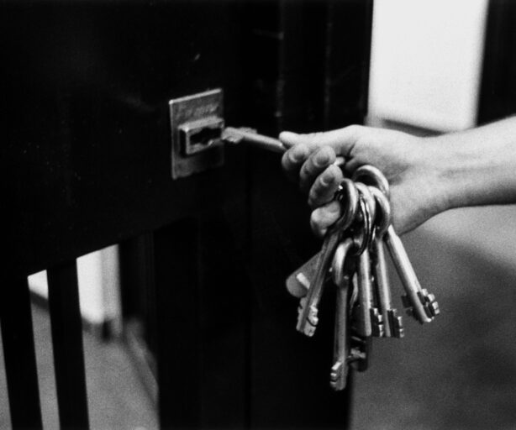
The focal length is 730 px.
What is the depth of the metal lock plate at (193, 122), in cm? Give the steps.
Opposite edges: (196, 93), (198, 173)
True size: about 7.0 cm
Apparent size = sqrt((198 - 196)^2 + (173 - 93)^2) = 80 px
Distance from the camera = focal length * true size / apparent size = 730 * 7.0 / 80 = 63.9 cm
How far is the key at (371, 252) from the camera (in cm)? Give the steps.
Opposite edges: (365, 185), (376, 336)
True size: about 11.0 cm
Apparent size = sqrt((376 - 365)^2 + (336 - 185)^2) = 151 px
Distance from the camera = focal length * true size / apparent size = 730 * 11.0 / 151 = 53.2 cm
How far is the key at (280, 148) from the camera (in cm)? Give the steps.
Opposite edges: (222, 131), (343, 157)
True size: about 10.5 cm
Apparent size = sqrt((343 - 222)^2 + (157 - 131)^2) = 124 px
Distance from the camera = focal length * true size / apparent size = 730 * 10.5 / 124 = 61.8 cm
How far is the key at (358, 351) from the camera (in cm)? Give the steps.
Opposite edges: (360, 335), (359, 372)
True size: about 2.8 cm
Apparent size = sqrt((360 - 359)^2 + (372 - 335)^2) = 37 px
Distance from the camera = focal length * true size / apparent size = 730 * 2.8 / 37 = 55.2 cm
